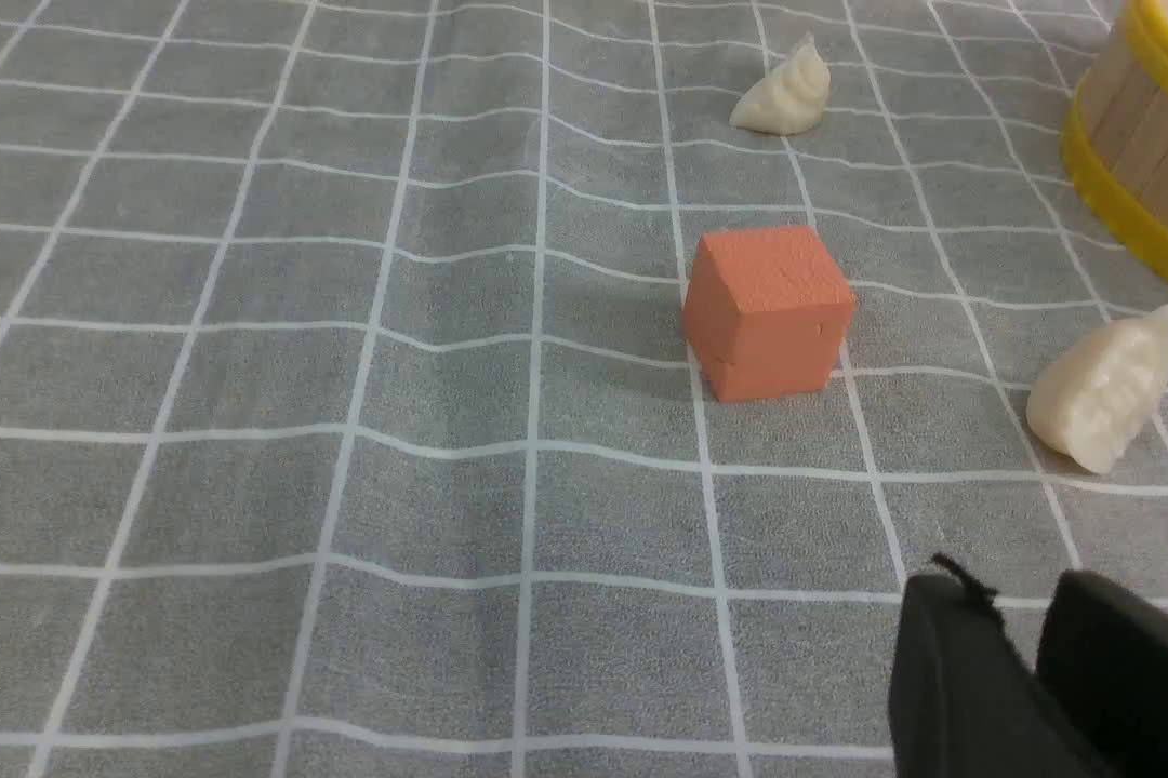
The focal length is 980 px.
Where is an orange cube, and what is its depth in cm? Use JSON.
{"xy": [770, 298], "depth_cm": 26.7}
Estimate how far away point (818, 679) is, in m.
0.229
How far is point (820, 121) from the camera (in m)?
0.400
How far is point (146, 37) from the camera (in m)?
0.374
